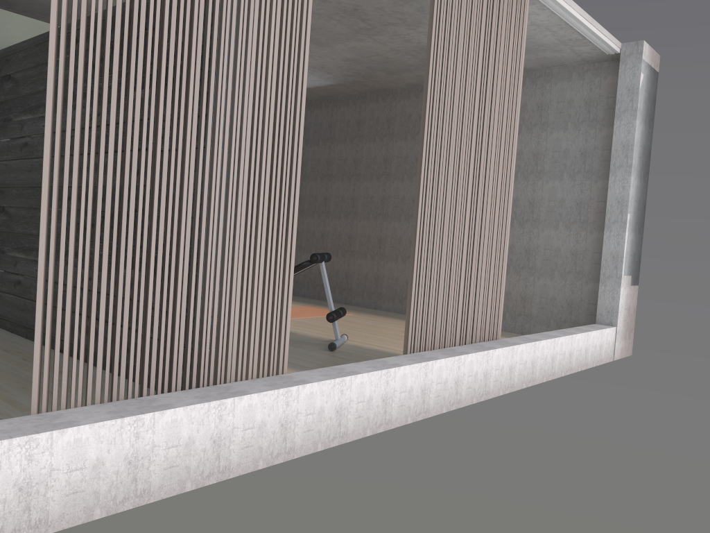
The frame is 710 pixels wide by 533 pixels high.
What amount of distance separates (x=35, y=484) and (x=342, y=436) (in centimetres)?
135

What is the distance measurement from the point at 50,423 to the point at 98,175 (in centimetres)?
81

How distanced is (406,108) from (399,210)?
125 cm

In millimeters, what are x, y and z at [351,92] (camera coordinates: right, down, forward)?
(-41, -2259, 7999)

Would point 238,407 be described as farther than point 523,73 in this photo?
No

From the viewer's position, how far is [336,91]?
8024 millimetres

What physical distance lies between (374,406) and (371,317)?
404 cm

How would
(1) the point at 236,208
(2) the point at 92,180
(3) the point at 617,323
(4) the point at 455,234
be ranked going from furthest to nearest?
(3) the point at 617,323, (4) the point at 455,234, (1) the point at 236,208, (2) the point at 92,180

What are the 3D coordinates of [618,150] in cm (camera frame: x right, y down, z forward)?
(238, -105, 557)

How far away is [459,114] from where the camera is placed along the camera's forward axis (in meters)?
3.68

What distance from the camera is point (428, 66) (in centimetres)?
343

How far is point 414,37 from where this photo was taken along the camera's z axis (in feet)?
18.5

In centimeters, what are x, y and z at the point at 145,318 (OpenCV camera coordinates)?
(-77, 19, 227)

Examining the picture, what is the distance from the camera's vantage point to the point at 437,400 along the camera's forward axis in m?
3.38

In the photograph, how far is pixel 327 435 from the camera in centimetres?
272

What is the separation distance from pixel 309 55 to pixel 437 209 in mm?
3568

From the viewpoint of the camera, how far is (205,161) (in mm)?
2383

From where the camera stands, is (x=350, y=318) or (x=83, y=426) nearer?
(x=83, y=426)

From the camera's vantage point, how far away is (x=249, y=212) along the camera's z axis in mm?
2549

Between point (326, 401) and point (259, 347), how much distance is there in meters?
0.38

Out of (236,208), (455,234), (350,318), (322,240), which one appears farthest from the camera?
(322,240)

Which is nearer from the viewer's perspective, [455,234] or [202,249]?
[202,249]

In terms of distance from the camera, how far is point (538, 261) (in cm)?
639
